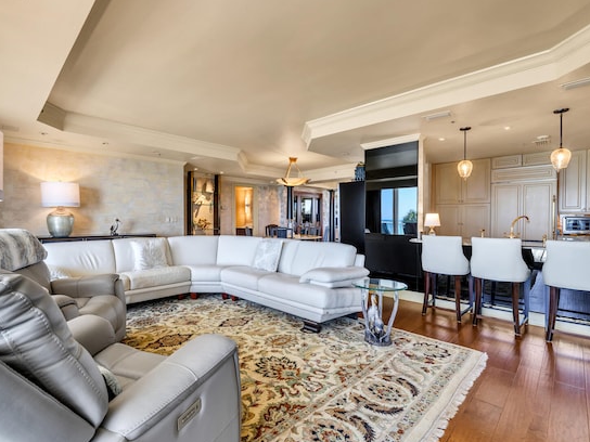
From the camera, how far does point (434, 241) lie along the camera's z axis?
3628 millimetres

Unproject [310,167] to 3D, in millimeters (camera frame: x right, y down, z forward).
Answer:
(418, -1504, 8730)

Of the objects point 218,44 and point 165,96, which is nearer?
point 218,44

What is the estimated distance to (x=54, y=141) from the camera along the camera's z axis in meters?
4.83

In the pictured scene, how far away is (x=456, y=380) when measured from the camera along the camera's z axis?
2.17m

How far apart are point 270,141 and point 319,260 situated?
312 cm

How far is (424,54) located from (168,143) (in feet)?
14.2

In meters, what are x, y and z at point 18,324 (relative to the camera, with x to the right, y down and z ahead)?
(-0.60, 0.22, 0.65)

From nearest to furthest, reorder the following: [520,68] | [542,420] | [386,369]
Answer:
[542,420] < [386,369] < [520,68]

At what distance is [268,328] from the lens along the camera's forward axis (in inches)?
119

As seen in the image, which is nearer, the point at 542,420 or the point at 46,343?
the point at 46,343

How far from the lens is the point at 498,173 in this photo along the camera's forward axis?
676 cm

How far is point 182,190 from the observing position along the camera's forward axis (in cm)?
668

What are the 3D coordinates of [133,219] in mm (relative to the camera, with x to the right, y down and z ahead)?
(-3148, -32, 5921)

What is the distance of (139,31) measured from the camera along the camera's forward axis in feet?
8.05

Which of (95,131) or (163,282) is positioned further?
(95,131)

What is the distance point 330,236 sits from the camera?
11348 millimetres

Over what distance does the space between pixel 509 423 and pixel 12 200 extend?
6376mm

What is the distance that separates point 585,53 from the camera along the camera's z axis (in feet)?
8.66

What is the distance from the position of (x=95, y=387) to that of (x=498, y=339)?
3271mm

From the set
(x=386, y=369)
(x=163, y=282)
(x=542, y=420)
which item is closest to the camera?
(x=542, y=420)

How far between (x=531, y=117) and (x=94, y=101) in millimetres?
5573

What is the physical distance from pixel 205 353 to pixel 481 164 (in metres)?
7.47
